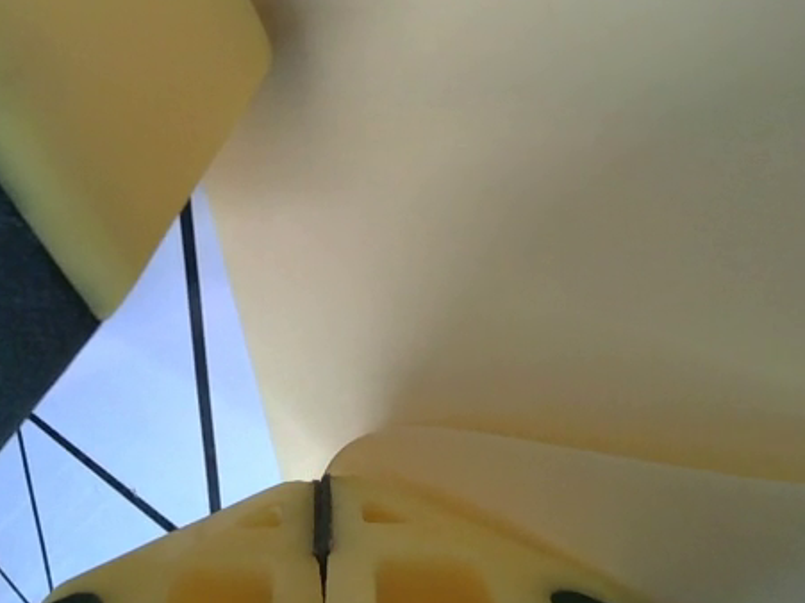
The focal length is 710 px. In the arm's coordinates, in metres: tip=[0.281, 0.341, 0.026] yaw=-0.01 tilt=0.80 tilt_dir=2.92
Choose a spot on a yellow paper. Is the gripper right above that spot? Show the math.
Yellow paper: pixel (545, 188)
Going straight down, the gripper lands at: (375, 484)
Error right in the picture ≈ 0.022 m
Error up in the picture ≈ 0.045 m
Picture right, in the arm's axes = (cos(yaw), sin(yaw)) = (cos(-0.01), sin(-0.01)) = (1.000, -0.010)
Picture up, in the arm's axes = (-sin(yaw), cos(yaw)) = (0.010, 1.000)
Move = error right × picture right + error up × picture up = 0.022 × (1.000, -0.010) + 0.045 × (0.010, 1.000) = (0.022, 0.045) m
Goal = tip + move = (0.281, 0.341) + (0.022, 0.045) = (0.303, 0.386) m
Length of the move = √(0.022² + 0.045²) = 0.050 m
Lined up (within 0.02 m)? 0.050 ≥ 0.02, so no
